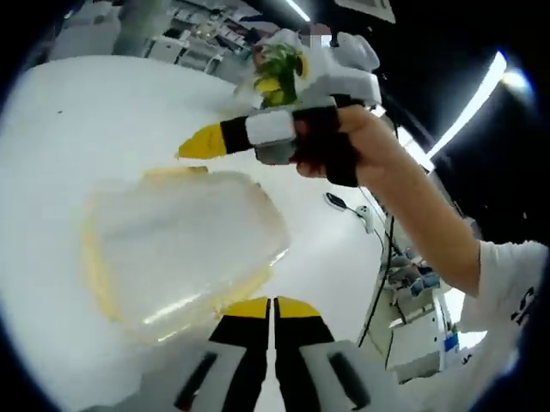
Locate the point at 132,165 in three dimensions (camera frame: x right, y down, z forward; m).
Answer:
(-0.191, -0.065, 0.187)

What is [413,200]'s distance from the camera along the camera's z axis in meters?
0.121

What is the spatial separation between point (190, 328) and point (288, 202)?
30.3 cm

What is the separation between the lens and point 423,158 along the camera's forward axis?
3613 millimetres

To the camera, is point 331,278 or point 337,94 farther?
point 331,278

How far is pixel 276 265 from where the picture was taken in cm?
25.3

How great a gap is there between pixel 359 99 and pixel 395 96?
5233mm

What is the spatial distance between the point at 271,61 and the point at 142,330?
619 millimetres

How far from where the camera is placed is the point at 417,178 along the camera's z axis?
11.4cm

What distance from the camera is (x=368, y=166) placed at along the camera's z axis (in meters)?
0.139

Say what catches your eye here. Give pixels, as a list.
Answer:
- yellow latch [176,172]
- white table [76,129]
- clear plastic container [180,245]

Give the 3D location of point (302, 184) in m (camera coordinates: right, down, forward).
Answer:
(0.086, -0.081, 0.501)

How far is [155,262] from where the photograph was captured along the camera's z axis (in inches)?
5.91

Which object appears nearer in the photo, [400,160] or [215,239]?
[400,160]

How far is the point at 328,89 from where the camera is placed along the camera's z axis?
0.107 metres

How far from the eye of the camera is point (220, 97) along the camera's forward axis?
0.568 metres

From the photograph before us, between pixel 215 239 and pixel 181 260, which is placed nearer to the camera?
pixel 181 260

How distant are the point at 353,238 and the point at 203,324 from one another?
1.582ft
